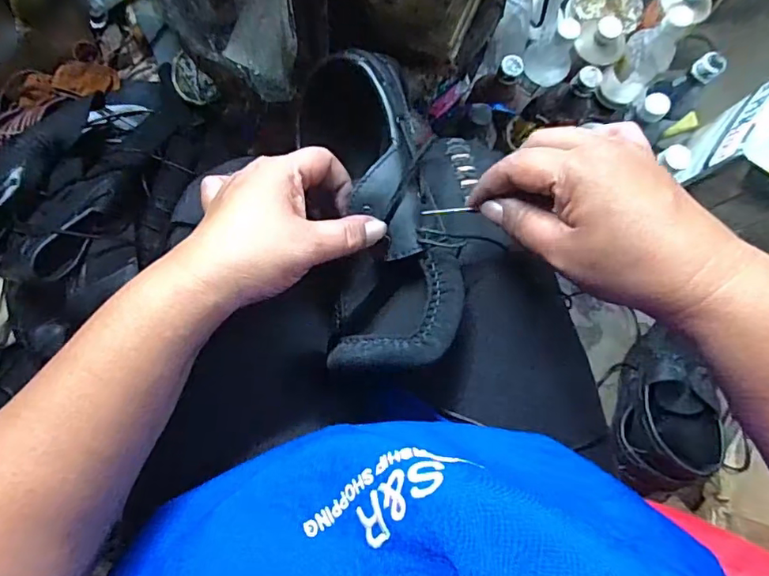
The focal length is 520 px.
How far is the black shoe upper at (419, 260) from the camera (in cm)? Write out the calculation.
Edges: (373, 52), (413, 371)
True span ≈ 21.0 cm
Span in the image = √((413 − 373)² + (371 − 52)²) = 321 px
Distance = focal length × true span / span in the image = 520 × 21.0 / 321 = 34.0 cm
